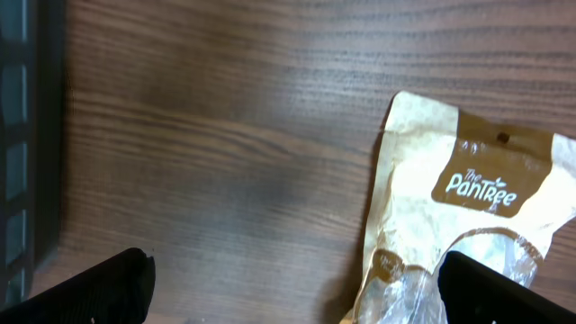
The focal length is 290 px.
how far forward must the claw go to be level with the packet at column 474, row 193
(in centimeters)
Around 9.6 cm.
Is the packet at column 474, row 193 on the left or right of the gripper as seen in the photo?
Right.
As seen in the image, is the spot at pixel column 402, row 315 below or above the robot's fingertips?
Below.
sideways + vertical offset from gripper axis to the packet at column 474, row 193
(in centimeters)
12.6 cm right, 3.2 cm down.
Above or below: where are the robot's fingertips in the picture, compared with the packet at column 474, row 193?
Below.
